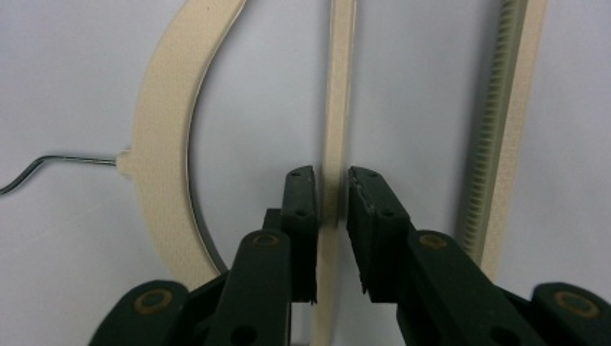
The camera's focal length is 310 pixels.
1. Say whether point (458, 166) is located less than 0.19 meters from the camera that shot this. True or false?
True.
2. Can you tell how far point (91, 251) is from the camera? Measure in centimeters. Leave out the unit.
11.6
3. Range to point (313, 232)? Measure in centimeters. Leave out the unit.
7.0
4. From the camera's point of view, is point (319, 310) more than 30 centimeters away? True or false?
False.
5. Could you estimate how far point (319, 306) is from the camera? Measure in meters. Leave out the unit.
0.118
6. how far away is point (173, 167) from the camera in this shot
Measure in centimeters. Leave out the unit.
10.9
